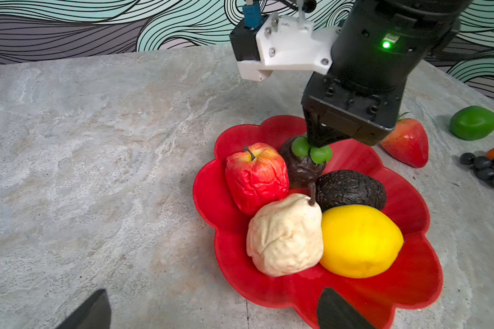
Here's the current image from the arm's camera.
- Once the picture is rotated 180 degrees, which would have the smaller top-origin y pixel value, the beige pear at <284, 237> or the red apple at <254, 177>?
(1) the red apple
(2) the beige pear
- 2
- If you kept only the pixel columns with index below width / 2, would the blackish avocado at <352, 191> still be visible?
(1) yes
(2) no
- 2
- In the camera image, the red apple at <254, 177> is present on which side of the blackish avocado at <352, 191>: left or right?
(1) left
(2) right
- 1
- Which side of the yellow lemon at <359, 240> is the midpoint between the yellow lemon at <359, 240> and the red apple at <254, 177>, left or right?
(1) left
(2) right
- 1
- If the yellow lemon at <359, 240> were pushed a little toward the right edge of the frame, would it get farther from the centre?
(1) no
(2) yes
- 2
